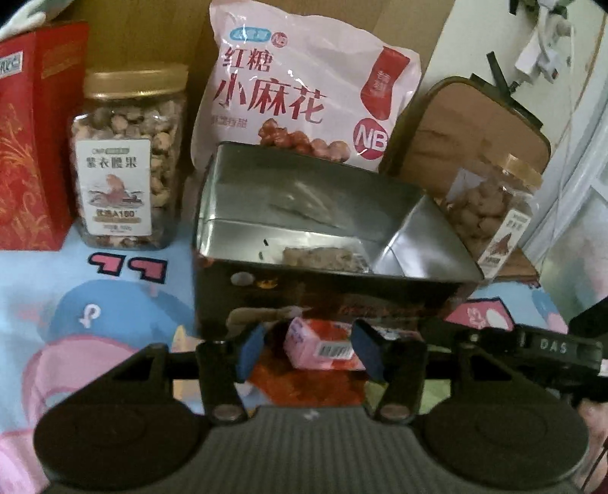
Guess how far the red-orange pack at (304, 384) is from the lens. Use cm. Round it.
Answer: roughly 15 cm
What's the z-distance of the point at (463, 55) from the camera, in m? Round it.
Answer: roughly 0.26 m
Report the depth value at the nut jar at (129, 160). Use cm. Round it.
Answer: roughly 16 cm
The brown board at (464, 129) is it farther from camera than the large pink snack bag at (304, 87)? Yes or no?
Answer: yes
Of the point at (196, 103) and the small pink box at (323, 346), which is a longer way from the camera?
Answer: the point at (196, 103)
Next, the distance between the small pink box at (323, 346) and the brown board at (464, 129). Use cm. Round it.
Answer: roughly 36 cm
